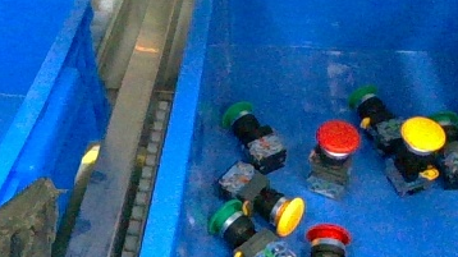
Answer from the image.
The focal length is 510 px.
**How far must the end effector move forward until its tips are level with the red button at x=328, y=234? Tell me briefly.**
That'd be 24.2 centimetres.

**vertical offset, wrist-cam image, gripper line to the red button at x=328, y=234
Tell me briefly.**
You need 26.7 centimetres down.

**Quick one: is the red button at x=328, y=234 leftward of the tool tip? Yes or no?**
No

